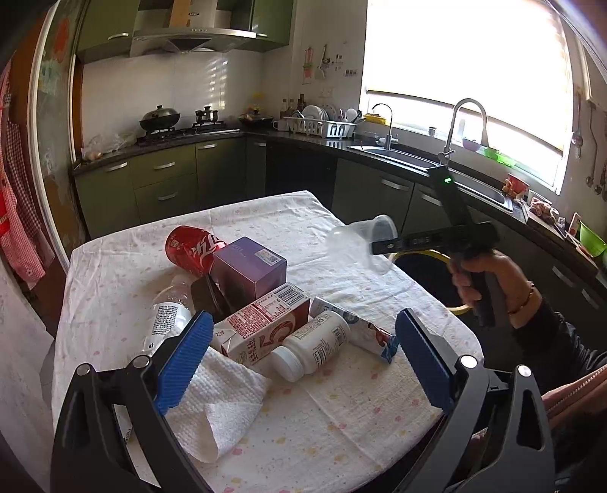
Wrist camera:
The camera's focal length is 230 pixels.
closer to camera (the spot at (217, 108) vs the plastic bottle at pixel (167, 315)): The plastic bottle at pixel (167, 315).
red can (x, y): (194, 248)
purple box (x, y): (250, 267)
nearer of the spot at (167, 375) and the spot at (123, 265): The spot at (167, 375).
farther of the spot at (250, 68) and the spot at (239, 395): The spot at (250, 68).
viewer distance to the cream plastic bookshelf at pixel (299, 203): Not in this picture.
